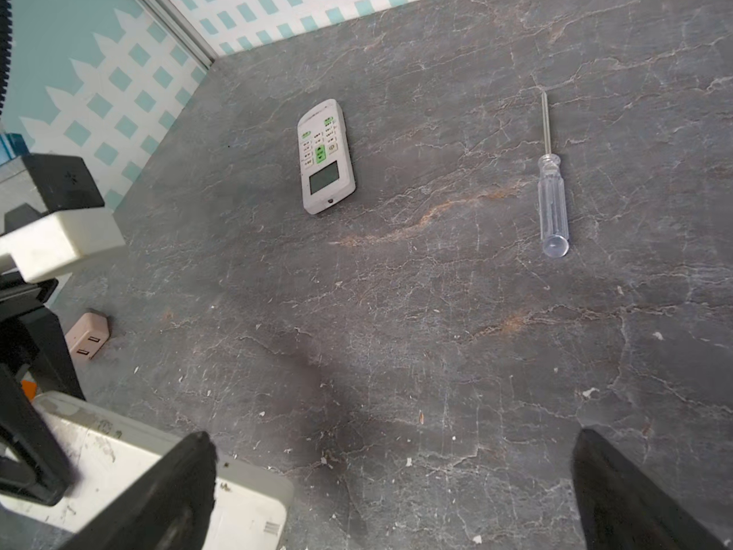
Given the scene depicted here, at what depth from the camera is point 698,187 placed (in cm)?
21.9

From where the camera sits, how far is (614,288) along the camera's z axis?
224mm

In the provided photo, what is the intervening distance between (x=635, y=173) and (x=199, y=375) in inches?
15.49

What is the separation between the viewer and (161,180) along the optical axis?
2.062 feet

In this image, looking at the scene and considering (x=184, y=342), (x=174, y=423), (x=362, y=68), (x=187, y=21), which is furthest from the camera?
(x=187, y=21)

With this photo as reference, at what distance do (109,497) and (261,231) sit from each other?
0.883 feet

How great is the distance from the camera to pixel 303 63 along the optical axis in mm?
556

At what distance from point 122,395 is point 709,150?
1.793ft

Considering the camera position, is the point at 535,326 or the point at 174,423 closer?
the point at 535,326

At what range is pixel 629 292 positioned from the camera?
21.9 cm

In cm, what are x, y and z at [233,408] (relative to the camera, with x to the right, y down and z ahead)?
(-11.0, 10.3, 34.5)

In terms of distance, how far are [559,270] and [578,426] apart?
0.087m

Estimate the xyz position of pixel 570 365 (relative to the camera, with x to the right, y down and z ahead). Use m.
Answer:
(0.119, 0.049, 0.222)

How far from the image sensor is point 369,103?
43.0 centimetres

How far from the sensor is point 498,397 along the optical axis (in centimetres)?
23.6

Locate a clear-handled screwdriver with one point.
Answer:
[550, 196]

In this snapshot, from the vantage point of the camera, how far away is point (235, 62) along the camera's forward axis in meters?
0.690

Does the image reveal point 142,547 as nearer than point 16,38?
Yes
